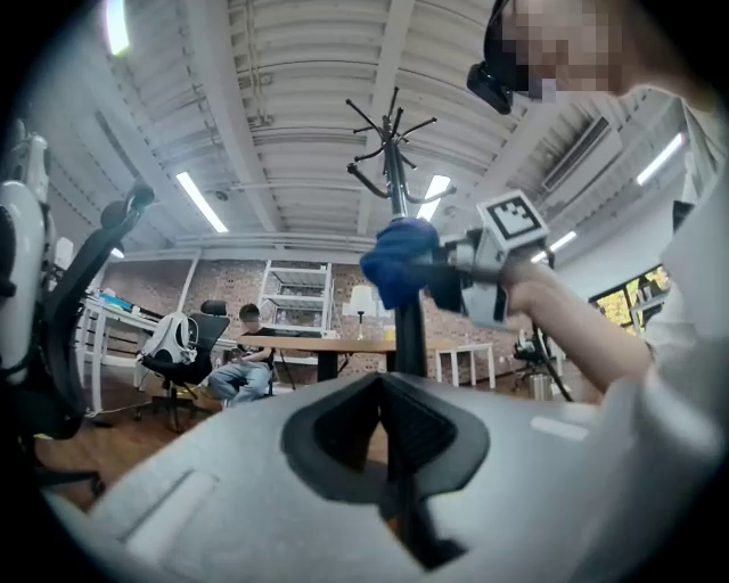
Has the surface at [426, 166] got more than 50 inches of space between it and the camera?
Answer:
Yes
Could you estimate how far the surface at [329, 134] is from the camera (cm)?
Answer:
140.8 centimeters
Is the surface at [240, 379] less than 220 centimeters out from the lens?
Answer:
Yes
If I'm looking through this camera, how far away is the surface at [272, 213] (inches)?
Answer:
87.0 inches
